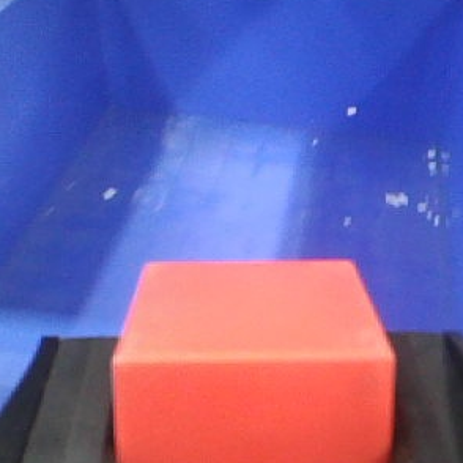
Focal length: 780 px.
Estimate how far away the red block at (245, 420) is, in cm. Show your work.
Real size ≈ 3.4 cm
Opposite edges: (114, 420), (394, 420)
Size in pixels = 394 - 114 = 280 px
Distance from the camera = focal length × real size / size in pixels = 780 × 3.4 / 280 = 9.5 cm
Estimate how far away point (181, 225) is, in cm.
58.8
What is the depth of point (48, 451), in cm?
8.6
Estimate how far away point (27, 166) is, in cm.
56.3
